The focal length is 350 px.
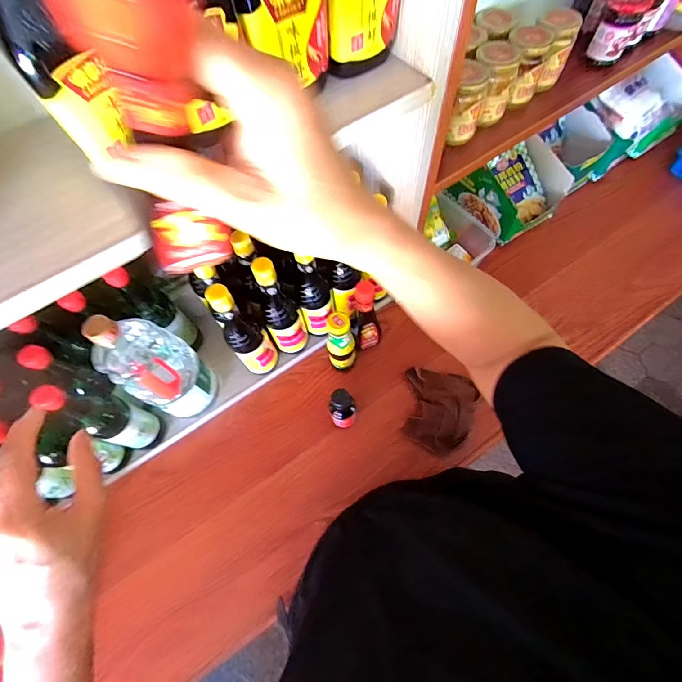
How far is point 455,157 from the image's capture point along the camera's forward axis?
58.6 centimetres

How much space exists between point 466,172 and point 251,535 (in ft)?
2.352

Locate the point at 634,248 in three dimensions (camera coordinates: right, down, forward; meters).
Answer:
(0.699, -0.220, 0.833)

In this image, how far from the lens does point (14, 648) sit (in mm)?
226

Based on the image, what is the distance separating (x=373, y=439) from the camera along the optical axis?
67.3cm

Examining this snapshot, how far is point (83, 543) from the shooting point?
242mm

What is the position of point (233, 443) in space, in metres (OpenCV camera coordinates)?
(-0.205, 0.196, 0.668)

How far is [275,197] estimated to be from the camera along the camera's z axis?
0.527 ft

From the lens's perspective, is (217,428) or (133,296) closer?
(133,296)

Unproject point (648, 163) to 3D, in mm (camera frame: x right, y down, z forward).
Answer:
(797, -461, 906)

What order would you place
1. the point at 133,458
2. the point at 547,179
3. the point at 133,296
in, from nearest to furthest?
the point at 133,296 < the point at 133,458 < the point at 547,179

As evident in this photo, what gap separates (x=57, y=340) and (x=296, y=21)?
1.811 ft

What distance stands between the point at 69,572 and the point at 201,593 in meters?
0.430

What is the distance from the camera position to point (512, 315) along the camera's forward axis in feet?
1.060

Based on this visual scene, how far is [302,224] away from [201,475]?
1.986 feet

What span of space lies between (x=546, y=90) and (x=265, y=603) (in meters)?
0.988

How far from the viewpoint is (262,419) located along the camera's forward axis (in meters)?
0.690

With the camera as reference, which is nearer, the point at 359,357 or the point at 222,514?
the point at 222,514

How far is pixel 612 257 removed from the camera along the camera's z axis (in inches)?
31.87

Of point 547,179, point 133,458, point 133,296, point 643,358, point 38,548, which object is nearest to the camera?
point 38,548

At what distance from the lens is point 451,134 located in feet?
1.787

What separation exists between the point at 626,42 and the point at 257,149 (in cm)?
85.6

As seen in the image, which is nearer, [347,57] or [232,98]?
[232,98]
